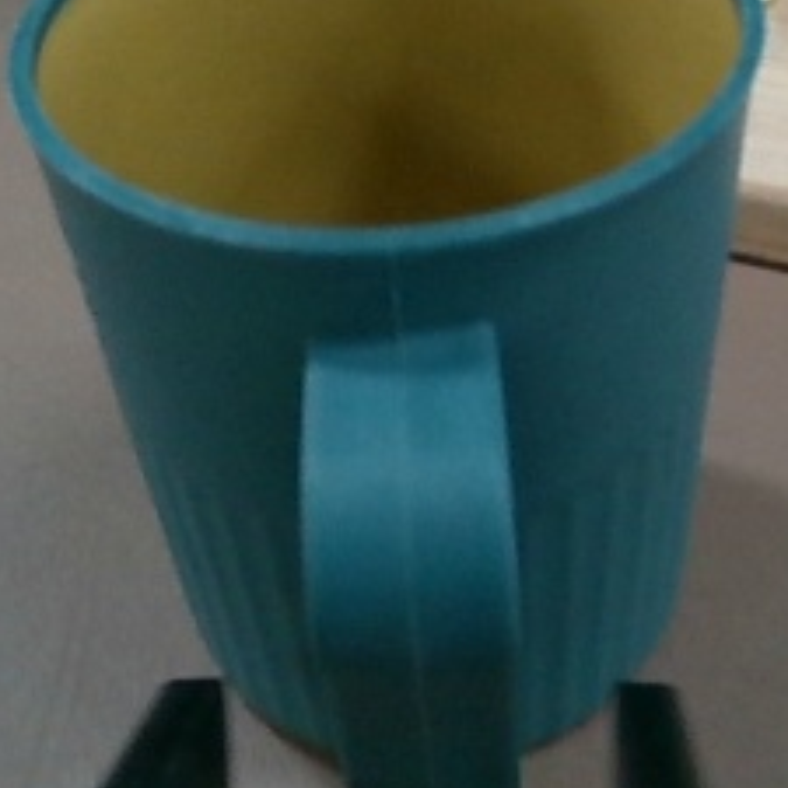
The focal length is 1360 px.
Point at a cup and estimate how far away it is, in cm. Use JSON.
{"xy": [386, 278], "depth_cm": 12.0}
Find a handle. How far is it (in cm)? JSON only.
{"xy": [411, 751], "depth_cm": 12.4}
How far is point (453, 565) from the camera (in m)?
0.11
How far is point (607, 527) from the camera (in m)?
0.15
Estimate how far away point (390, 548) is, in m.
0.11
